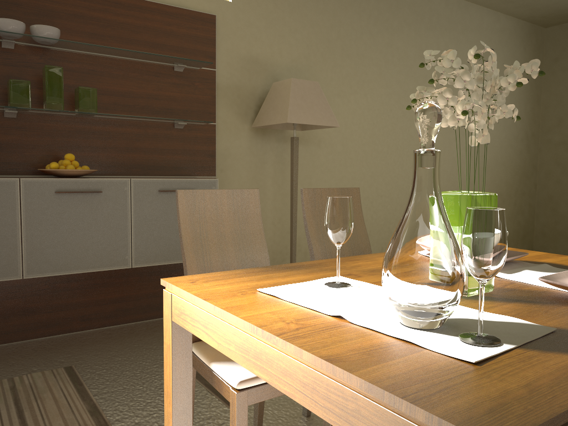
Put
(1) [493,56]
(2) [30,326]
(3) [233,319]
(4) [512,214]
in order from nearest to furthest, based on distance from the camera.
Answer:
(3) [233,319]
(1) [493,56]
(2) [30,326]
(4) [512,214]

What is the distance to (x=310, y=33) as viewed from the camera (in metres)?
4.25

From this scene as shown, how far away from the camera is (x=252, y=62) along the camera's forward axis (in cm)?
395

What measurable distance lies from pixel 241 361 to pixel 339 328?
224 millimetres

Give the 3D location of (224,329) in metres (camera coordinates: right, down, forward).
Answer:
(-0.13, 0.25, 1.07)

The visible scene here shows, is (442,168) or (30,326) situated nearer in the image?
(30,326)

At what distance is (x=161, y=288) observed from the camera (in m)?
3.61

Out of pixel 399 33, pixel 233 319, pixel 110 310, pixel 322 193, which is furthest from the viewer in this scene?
pixel 399 33

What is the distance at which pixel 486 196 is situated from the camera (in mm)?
1193

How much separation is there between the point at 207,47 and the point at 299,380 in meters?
3.27

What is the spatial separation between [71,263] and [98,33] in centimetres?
151

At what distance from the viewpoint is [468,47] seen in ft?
18.1

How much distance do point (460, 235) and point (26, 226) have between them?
244 cm

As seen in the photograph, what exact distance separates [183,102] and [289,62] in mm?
1058

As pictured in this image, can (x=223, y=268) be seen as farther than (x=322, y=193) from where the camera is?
No

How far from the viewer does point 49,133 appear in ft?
10.2

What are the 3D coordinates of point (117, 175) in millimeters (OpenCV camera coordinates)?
(-1140, -256, 3365)

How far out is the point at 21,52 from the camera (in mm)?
2986

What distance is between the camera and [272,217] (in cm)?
417

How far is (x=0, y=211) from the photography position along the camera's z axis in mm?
2683

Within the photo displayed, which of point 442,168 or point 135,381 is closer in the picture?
point 135,381

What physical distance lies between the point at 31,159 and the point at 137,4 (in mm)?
1262

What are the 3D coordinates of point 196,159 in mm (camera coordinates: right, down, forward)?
(-655, -402, 3691)
